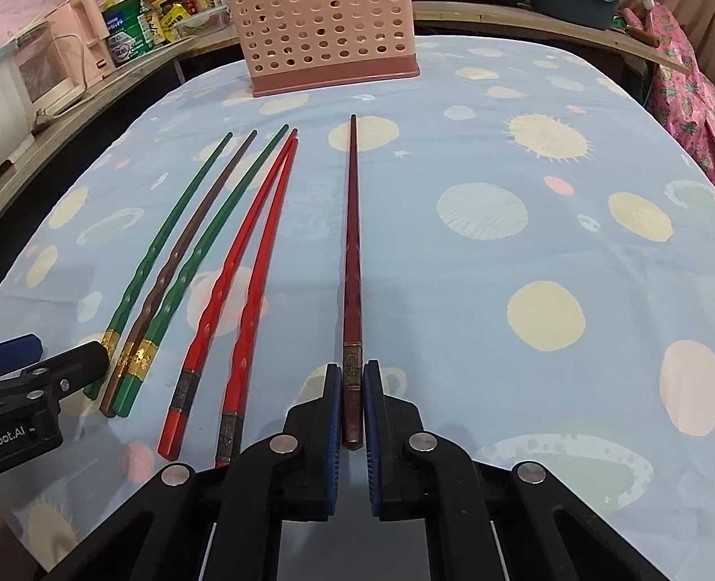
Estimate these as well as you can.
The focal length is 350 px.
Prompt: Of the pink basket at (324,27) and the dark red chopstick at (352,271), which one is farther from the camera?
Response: The pink basket.

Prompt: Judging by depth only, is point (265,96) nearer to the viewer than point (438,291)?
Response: no

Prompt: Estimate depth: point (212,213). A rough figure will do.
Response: Somewhere near 21 cm.

